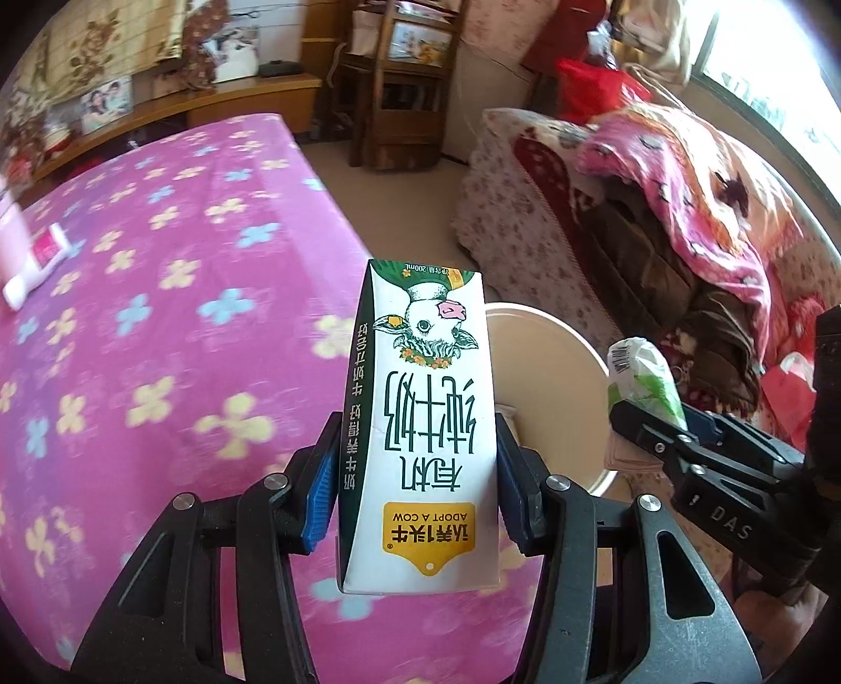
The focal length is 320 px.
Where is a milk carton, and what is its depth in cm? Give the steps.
Location: (419, 435)
Edges: (342, 426), (494, 426)
Size in the image = 494 − 342 = 152 px
True size ≈ 4.7 cm
Depth = focal length × true size / size in the image = 320 × 4.7 / 152 = 9.9 cm
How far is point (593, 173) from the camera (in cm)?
48.3
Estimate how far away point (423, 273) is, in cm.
12.3
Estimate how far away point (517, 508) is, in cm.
7.3
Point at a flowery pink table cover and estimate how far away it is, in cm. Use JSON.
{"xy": [182, 352], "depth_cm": 18.9}
